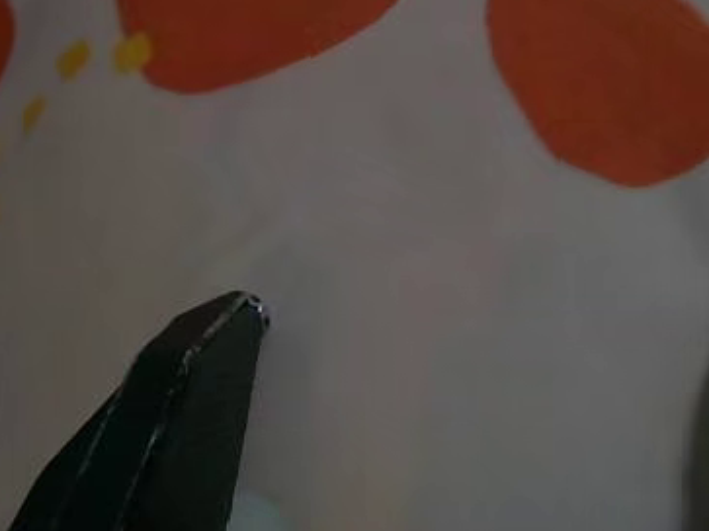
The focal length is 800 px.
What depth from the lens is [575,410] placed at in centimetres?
10.4

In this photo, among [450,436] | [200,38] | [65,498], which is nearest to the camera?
[65,498]

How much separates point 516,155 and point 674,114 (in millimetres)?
27

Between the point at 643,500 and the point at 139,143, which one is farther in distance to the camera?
the point at 139,143

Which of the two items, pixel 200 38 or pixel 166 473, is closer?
pixel 166 473

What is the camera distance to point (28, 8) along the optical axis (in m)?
0.178

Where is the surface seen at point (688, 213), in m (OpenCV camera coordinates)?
(0.050, -0.008, 0.114)

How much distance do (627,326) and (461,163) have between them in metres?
0.036

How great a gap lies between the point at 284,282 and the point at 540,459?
44 mm

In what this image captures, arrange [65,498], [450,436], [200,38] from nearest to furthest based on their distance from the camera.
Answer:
[65,498] < [450,436] < [200,38]

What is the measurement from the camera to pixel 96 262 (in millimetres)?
135

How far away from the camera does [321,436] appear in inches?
4.27

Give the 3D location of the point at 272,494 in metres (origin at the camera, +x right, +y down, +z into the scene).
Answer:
(-0.010, 0.030, 0.107)

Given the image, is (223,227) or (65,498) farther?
(223,227)

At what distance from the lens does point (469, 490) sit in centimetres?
10.0

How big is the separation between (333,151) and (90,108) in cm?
4.9

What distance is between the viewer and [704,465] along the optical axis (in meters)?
0.094

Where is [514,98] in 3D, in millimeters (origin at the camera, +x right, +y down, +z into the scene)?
(26, -27, 127)

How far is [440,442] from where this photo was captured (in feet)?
0.339

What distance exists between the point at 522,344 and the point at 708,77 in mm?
56

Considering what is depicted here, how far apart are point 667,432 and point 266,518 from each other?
0.172 ft

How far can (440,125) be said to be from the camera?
127 millimetres

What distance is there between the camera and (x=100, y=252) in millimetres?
135
